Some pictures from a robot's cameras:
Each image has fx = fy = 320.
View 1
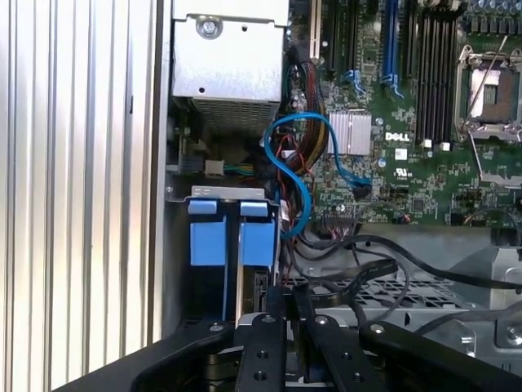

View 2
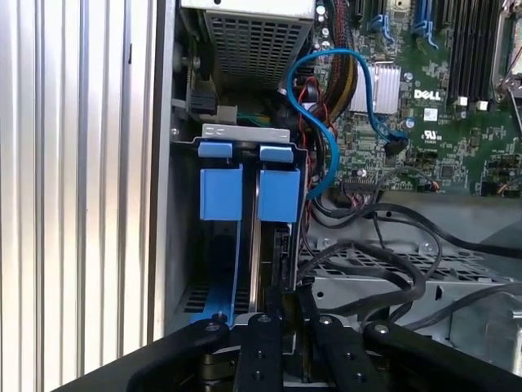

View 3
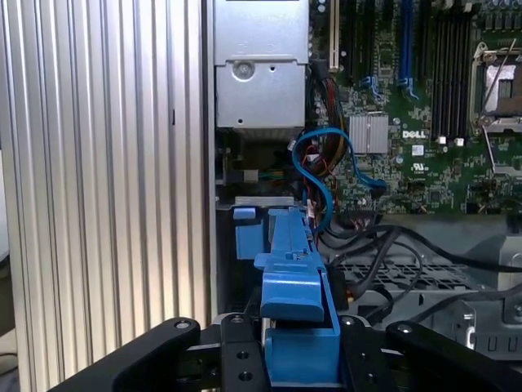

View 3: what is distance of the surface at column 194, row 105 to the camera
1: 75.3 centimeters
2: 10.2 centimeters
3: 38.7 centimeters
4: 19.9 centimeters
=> 3: 38.7 centimeters
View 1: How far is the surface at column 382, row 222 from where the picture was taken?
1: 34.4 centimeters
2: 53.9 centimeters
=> 1: 34.4 centimeters
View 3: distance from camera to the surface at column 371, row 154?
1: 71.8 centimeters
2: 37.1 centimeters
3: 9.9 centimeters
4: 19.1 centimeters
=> 2: 37.1 centimeters
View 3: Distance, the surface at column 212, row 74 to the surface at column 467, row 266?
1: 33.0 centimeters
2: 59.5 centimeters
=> 1: 33.0 centimeters
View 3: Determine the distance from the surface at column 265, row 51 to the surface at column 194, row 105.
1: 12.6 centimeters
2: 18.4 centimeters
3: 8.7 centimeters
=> 2: 18.4 centimeters
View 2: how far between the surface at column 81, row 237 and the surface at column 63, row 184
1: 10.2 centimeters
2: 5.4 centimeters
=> 2: 5.4 centimeters
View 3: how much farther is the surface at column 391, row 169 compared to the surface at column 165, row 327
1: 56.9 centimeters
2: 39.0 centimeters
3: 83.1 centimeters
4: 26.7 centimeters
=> 4: 26.7 centimeters
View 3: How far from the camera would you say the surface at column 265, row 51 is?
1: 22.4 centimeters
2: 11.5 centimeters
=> 1: 22.4 centimeters
